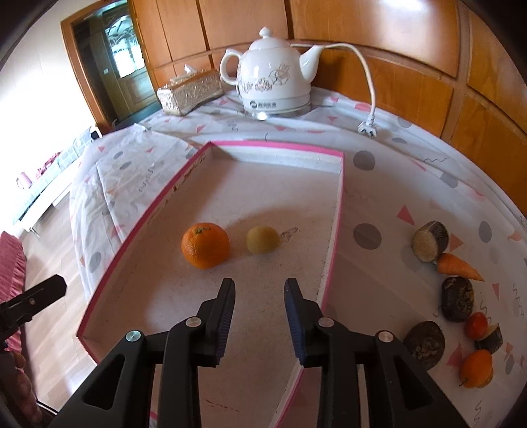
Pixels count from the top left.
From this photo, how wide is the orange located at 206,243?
~3.9 centimetres
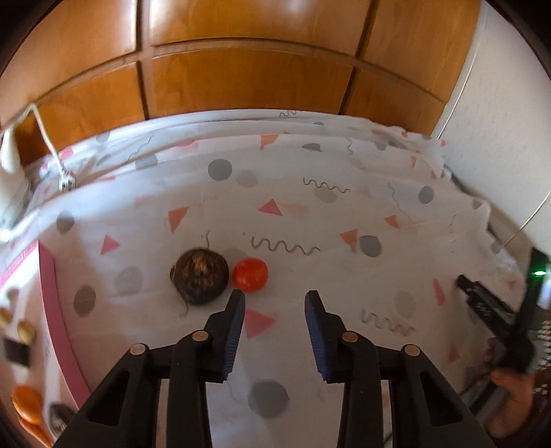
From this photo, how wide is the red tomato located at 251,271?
~2.8 centimetres
